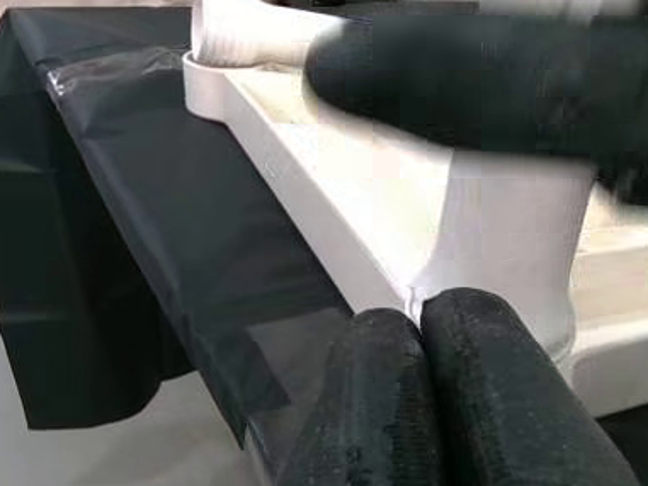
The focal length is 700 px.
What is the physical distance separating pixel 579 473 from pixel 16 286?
84.5 cm

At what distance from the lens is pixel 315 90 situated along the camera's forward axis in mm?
157

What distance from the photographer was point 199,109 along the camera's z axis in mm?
481

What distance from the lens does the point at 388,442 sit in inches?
2.58

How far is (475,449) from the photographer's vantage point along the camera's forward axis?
6.4 centimetres

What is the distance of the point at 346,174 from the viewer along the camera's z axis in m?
0.347

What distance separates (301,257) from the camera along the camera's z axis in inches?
13.23

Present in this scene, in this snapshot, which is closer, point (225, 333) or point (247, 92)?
point (225, 333)

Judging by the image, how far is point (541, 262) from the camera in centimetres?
18.8

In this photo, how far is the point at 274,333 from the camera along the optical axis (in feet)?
0.925

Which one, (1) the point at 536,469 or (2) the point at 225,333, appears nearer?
(1) the point at 536,469

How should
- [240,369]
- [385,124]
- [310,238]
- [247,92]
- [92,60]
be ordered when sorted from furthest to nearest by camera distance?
[92,60] → [247,92] → [310,238] → [240,369] → [385,124]

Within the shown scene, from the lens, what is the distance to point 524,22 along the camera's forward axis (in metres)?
0.134

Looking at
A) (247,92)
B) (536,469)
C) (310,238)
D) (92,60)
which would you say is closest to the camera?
(536,469)

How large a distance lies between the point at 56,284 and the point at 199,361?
597mm

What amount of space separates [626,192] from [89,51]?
0.530m

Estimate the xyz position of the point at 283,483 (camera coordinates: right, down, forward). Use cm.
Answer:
(-0.4, 2.4, 6.8)

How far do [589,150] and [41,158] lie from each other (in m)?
0.707

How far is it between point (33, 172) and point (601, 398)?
2.198 ft

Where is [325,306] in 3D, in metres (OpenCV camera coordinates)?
(0.002, 0.027, 0.301)

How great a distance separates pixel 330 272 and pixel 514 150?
17.4 centimetres

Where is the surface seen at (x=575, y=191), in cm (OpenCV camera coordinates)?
(6.7, -1.4, 17.8)
